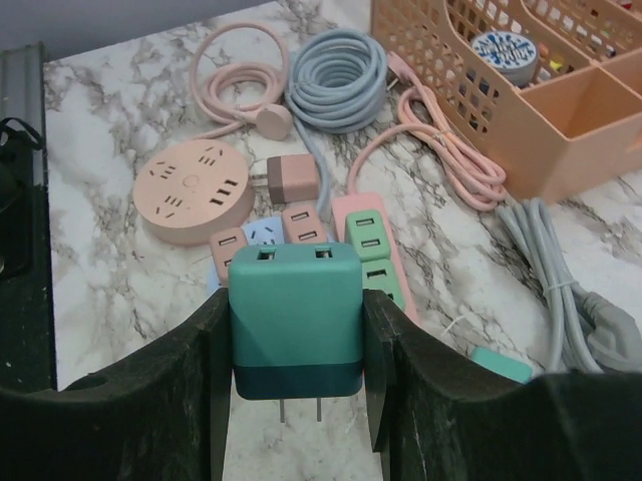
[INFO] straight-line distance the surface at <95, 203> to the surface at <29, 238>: 66 millimeters
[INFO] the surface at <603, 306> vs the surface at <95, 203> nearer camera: The surface at <603, 306>
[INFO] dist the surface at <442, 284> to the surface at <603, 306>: 113 millimeters
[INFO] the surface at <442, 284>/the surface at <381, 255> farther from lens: The surface at <442, 284>
